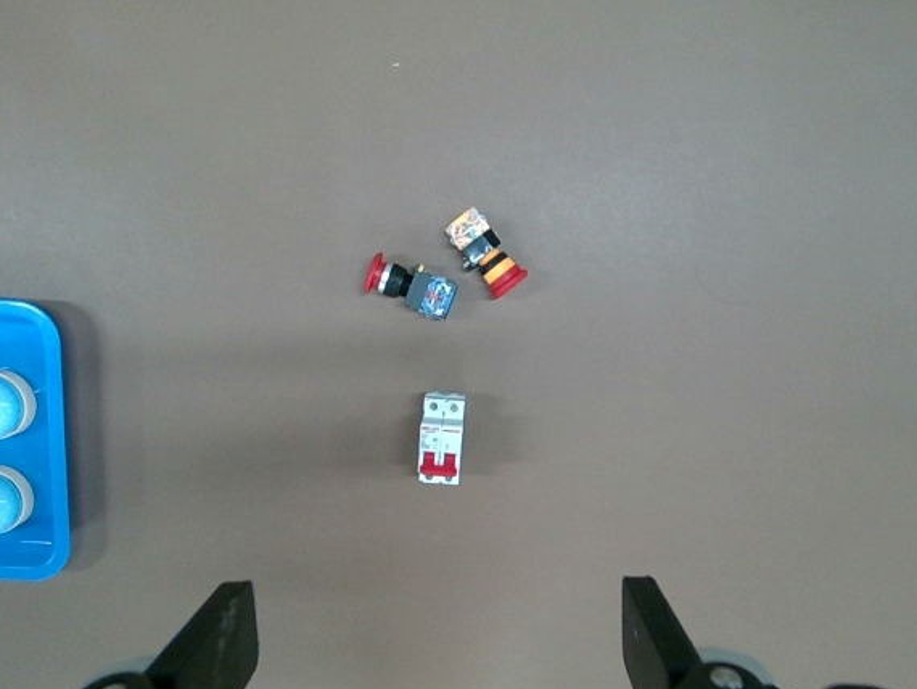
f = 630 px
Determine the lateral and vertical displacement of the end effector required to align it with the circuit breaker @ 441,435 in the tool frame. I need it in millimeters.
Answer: left 18 mm / down 43 mm
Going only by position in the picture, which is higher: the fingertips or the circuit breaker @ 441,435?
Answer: the circuit breaker @ 441,435
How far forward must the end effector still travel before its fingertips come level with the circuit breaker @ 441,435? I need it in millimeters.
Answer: about 359 mm
